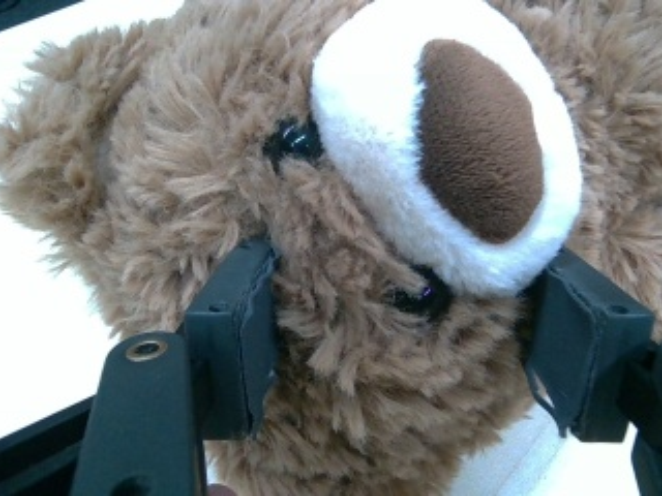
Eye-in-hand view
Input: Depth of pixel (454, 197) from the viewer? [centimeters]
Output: I'd estimate 8.0 centimeters.
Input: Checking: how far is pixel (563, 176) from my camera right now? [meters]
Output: Its depth is about 0.084 meters.
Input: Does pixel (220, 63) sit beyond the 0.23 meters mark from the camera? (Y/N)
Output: N
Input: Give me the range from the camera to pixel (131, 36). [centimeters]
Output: It's about 12.6 centimeters away.
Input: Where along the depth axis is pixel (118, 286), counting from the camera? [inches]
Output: About 4.0 inches from the camera.
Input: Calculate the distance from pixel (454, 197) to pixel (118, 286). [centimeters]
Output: Straight line: 7.5 centimeters.
